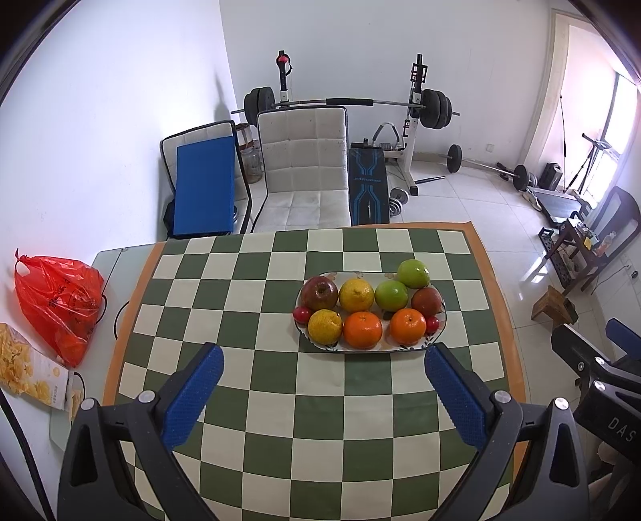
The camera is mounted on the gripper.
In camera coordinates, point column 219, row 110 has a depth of 1454 mm.
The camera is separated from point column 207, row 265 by 532 mm.
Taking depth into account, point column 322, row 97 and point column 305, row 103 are 327 mm apart.
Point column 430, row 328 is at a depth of 389 mm.
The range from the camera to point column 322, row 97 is 1695 mm.
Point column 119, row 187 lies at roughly 687 mm from the camera.
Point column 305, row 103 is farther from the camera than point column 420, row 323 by 1122 mm.
